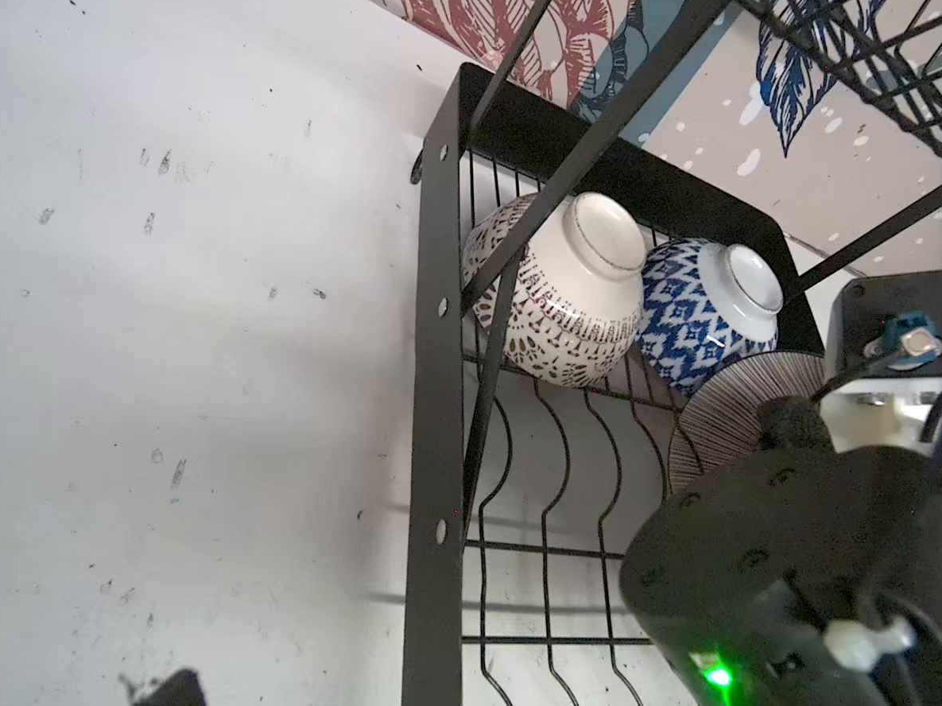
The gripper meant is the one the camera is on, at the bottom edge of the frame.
- Along the gripper's forward direction, how far do the fingertips have left to the dotted white bowl at (561, 300)? In cm, please. Answer in JSON.
- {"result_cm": 19.9}
- Along the tool's pointing axis, how far past the tip is the mauve striped bowl at (734, 407)? In cm, please. Answer in JSON.
- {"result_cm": 23.0}
- What's the straight-line gap from fingertip to the blue-patterned bowl at (696, 308)? In cm, please. Answer in JSON.
- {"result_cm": 28.7}
